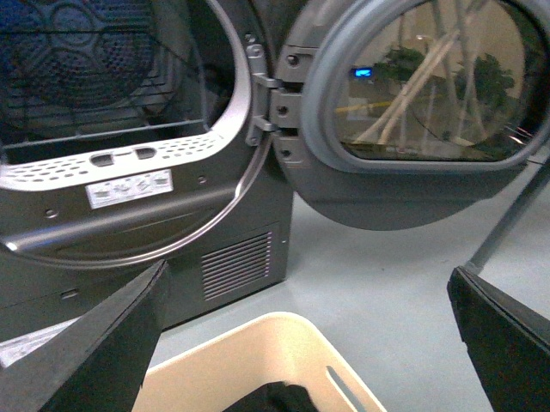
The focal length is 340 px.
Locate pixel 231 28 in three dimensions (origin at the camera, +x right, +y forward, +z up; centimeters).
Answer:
(-6.0, 47.5, 25.4)

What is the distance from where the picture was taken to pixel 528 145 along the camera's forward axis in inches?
22.34

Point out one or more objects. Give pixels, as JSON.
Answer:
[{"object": "beige hamper", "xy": [259, 361]}]

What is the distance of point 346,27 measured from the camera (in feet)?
1.41

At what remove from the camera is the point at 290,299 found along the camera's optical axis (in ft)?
2.56

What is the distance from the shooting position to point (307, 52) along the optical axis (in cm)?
45.9

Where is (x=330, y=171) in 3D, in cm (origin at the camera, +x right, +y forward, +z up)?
(9.1, 55.9, 6.5)

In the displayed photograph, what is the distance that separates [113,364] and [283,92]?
1.570ft

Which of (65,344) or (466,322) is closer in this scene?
(65,344)

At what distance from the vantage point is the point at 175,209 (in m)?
0.57

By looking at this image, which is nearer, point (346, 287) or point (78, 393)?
point (78, 393)

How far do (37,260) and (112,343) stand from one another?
0.53 metres

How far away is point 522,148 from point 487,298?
629 millimetres

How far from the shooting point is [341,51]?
441mm

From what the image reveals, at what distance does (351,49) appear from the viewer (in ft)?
1.44

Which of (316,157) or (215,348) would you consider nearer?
(215,348)

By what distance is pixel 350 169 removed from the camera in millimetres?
546

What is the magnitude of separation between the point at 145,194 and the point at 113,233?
79 millimetres
